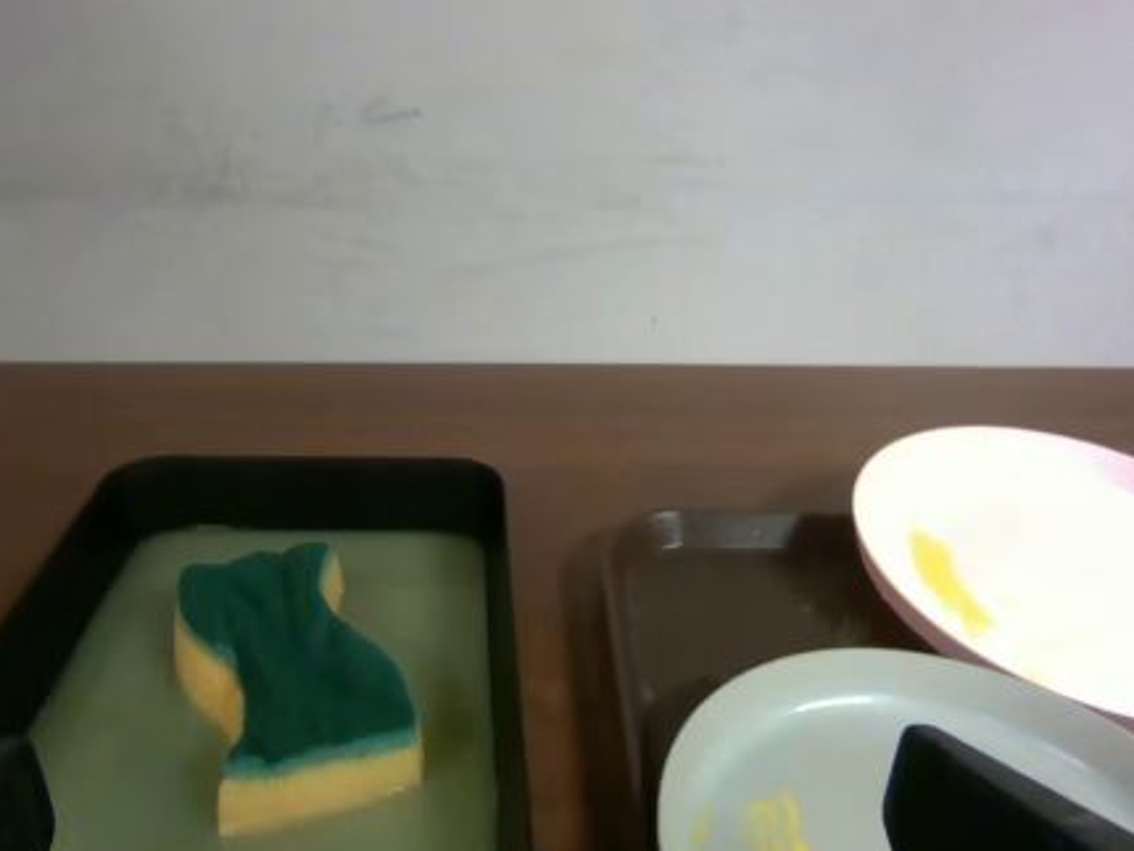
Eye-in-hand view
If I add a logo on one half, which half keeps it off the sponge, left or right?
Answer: Right.
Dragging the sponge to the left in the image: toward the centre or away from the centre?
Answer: Away from the centre.
